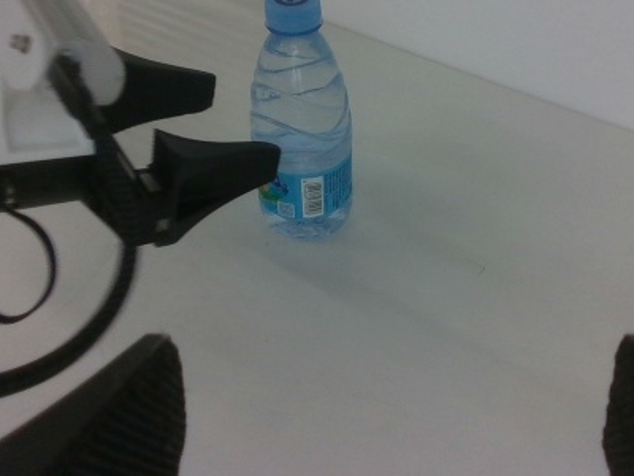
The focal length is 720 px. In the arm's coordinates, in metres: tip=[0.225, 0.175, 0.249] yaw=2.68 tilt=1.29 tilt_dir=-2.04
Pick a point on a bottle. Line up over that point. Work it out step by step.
Bottle: at (300, 92)
Where the gripper would land: below the picture
Offset right in the picture ≈ -0.040 m
Offset up in the picture ≈ 0.280 m
Picture right, in the arm's axes = (cos(yaw), sin(yaw)) = (cos(2.68), sin(2.68)) = (-0.895, 0.445)
Picture up, in the arm's axes = (-sin(yaw), cos(yaw)) = (-0.445, -0.895)
Move = offset right · picture right + offset up · picture up = -0.040 · (-0.895, 0.445) + 0.280 · (-0.445, -0.895) = (-0.089, -0.268) m
Target = tip + move = (0.225, 0.175) + (-0.089, -0.268) = (0.136, -0.093) m
Length of the move = √((-0.089)² + (-0.268)²) = 0.282 m
Already lined up (within 0.02 m)? 0.282 ≥ 0.02, so no
